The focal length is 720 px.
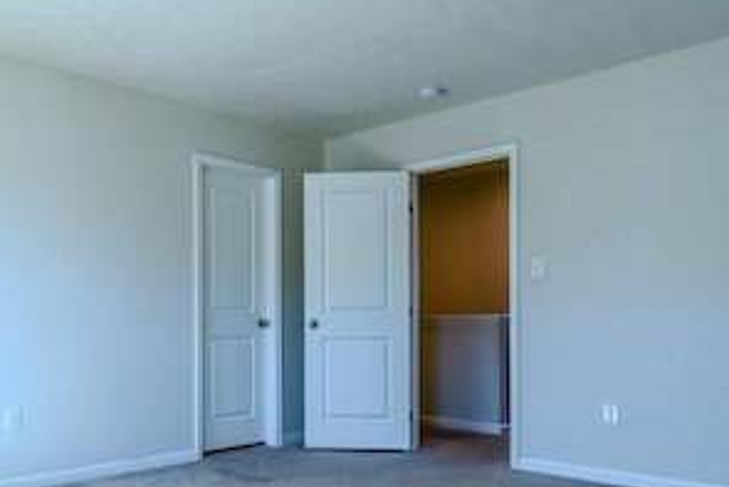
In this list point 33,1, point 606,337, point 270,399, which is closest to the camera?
point 33,1

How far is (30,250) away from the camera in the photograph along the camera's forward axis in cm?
381

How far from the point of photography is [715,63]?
13.7ft

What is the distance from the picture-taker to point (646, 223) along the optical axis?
4.35 meters

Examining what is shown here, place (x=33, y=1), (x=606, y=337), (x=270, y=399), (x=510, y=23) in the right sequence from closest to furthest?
(x=33, y=1) < (x=510, y=23) < (x=606, y=337) < (x=270, y=399)

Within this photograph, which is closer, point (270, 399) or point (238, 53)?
point (238, 53)

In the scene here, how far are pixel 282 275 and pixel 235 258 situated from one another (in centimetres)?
43

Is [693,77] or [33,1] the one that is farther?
[693,77]

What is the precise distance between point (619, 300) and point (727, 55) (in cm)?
138

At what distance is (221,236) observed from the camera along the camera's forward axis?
5.05 m

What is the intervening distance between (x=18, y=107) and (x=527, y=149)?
3089 mm

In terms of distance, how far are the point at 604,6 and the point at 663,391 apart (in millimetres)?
2065

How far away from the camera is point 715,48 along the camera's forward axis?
13.7 ft

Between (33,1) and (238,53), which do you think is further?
(238,53)

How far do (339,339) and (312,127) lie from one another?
163 cm

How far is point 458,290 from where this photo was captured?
7.20m

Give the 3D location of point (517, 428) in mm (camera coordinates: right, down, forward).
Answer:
(938, 1188, 4680)

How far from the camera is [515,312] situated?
478 centimetres

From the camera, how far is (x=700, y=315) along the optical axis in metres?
4.13

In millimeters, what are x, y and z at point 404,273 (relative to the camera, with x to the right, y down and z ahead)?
(252, 229, 5291)

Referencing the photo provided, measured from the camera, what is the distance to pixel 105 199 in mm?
4239

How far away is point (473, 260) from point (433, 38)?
353 centimetres

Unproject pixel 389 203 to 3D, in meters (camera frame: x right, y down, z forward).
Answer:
(0.14, -0.27, 5.34)
